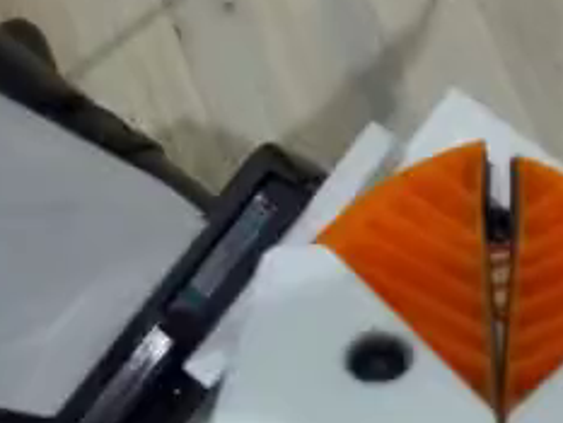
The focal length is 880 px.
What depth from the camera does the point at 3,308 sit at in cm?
19.5

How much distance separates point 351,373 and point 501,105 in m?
0.30

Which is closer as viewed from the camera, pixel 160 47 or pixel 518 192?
pixel 518 192

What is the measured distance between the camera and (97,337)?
0.701 feet

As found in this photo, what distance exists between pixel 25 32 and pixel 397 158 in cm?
28.3

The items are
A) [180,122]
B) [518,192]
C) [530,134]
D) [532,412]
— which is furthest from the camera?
[180,122]

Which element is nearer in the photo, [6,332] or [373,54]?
[6,332]

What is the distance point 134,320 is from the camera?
216 millimetres

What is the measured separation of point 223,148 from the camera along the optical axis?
0.43 m

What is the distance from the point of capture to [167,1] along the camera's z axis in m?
0.45

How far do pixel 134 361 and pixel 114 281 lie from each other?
0.071ft

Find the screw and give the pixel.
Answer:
[501,226]

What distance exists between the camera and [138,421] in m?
0.23

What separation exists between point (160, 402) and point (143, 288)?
1.26 inches

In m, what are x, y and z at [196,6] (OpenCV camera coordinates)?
(-0.040, -0.100, 0.441)

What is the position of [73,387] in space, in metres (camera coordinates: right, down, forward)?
(-0.044, 0.038, 0.217)

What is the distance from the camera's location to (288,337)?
12.5cm

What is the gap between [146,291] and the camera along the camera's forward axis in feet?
0.70
